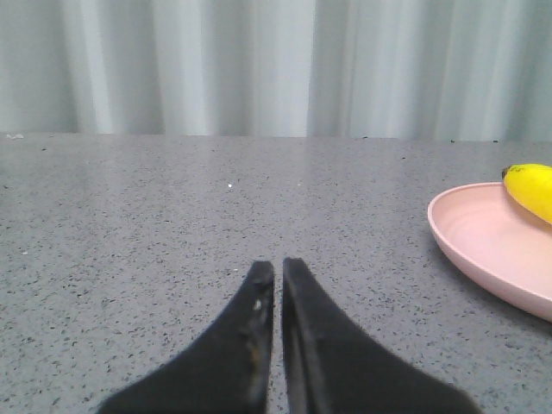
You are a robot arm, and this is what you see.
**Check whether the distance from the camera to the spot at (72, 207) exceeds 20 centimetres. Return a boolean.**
True

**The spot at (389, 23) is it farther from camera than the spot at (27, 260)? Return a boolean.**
True

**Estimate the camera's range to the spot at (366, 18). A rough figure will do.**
61 centimetres.

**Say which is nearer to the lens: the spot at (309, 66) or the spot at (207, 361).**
The spot at (207, 361).

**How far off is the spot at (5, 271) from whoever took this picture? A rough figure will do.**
30 centimetres.

